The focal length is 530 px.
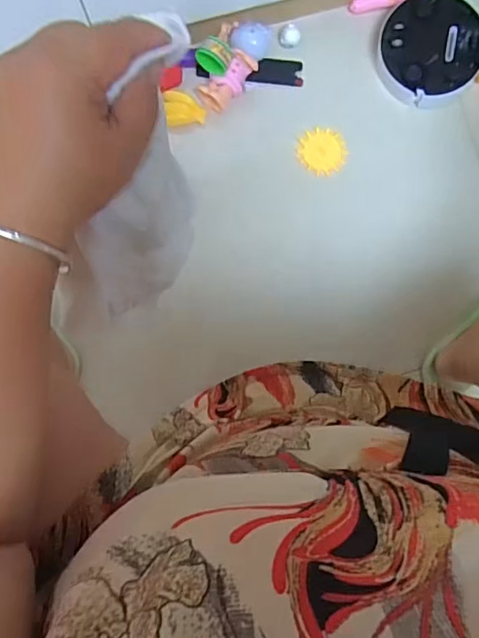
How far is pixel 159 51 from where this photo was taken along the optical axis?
0.273 metres

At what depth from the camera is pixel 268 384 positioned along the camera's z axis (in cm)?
68.1

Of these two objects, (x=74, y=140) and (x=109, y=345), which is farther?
(x=109, y=345)

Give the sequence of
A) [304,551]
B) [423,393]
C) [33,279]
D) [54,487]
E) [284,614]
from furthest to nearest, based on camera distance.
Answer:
[423,393] → [54,487] → [33,279] → [304,551] → [284,614]

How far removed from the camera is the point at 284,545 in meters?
0.243

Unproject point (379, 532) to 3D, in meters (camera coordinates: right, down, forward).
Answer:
(0.069, 0.105, 0.256)

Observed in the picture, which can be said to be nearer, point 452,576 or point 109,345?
point 452,576

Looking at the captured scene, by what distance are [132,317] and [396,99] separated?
0.537 m

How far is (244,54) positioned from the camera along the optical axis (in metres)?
0.754

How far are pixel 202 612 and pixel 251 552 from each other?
0.114 ft

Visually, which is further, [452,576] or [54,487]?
[54,487]

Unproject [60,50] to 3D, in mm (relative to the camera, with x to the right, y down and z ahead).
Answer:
(-80, -121, 239)

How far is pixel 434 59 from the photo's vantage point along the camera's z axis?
77.5 centimetres

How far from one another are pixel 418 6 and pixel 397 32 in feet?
0.159

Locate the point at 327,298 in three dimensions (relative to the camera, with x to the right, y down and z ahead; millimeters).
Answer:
(145, -34, 856)

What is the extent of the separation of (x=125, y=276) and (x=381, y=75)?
0.634m

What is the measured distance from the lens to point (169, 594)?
218 mm

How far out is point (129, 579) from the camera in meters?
0.240

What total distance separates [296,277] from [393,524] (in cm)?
62.6

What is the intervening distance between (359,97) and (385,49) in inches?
3.19

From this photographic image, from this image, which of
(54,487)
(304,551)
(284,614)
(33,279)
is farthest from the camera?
(54,487)

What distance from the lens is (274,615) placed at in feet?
0.714

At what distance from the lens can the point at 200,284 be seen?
84.5 centimetres
